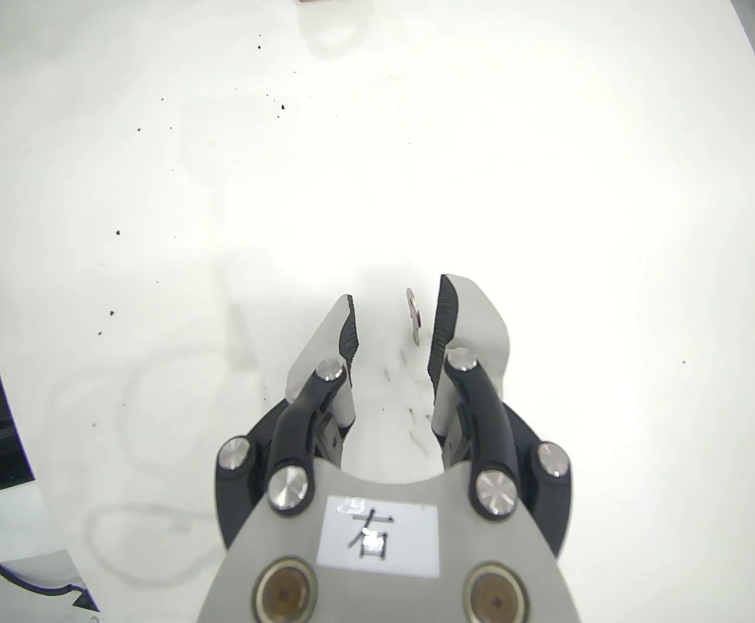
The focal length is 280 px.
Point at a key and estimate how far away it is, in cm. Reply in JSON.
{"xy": [416, 320], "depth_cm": 14.8}
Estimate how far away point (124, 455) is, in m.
0.132
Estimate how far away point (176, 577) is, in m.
0.132
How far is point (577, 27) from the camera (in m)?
0.167
